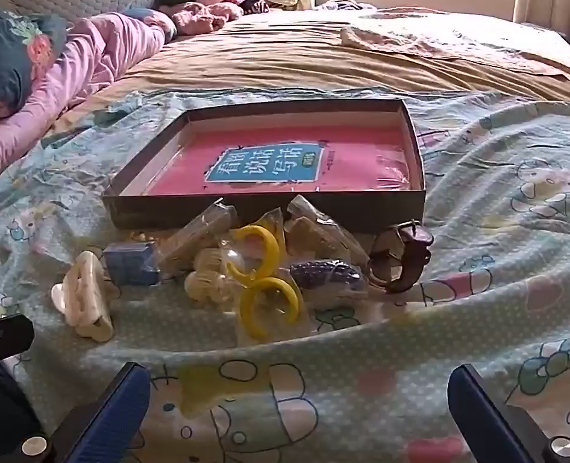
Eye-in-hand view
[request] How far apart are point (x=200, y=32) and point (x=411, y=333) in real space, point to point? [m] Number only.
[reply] 1.653
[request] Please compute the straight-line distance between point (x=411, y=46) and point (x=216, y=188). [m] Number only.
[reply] 0.685
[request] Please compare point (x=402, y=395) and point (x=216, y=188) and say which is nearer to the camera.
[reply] point (x=402, y=395)
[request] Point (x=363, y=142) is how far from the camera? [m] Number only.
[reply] 0.427
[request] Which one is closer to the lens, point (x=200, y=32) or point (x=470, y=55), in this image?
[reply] point (x=470, y=55)
